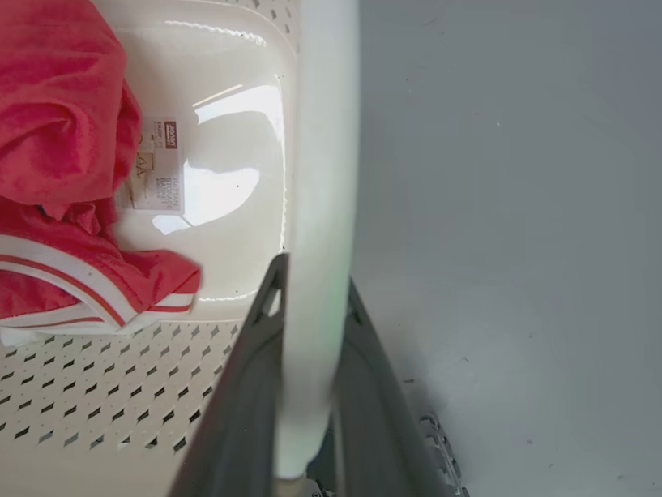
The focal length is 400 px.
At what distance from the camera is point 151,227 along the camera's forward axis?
0.815 ft

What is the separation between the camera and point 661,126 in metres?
0.427

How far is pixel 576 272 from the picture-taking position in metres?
0.464

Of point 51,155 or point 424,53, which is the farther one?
point 424,53

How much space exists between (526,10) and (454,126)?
0.134 metres

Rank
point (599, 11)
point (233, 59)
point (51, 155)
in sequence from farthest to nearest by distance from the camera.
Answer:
point (599, 11), point (233, 59), point (51, 155)

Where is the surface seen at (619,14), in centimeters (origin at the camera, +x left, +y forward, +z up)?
(-29.2, 41.1, 23.6)

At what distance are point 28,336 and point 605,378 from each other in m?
0.569

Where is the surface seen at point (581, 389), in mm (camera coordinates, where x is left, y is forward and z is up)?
(-293, 489, -166)

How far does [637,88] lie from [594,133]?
2.31 inches

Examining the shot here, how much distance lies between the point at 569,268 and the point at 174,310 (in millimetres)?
424

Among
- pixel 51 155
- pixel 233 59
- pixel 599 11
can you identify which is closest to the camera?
pixel 51 155

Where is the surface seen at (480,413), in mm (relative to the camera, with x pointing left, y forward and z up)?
(-183, 507, -202)

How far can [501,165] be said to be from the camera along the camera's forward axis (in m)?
0.450

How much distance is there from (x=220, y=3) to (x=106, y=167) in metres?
0.108

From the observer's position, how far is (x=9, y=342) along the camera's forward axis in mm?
211

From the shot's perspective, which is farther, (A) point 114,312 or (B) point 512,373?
(B) point 512,373

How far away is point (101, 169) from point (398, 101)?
33.9 centimetres

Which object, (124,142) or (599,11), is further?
(599,11)

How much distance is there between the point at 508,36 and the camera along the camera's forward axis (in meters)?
0.424

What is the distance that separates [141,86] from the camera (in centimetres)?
23.0

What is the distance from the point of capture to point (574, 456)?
1.662 ft

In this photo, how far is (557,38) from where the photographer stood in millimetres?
421
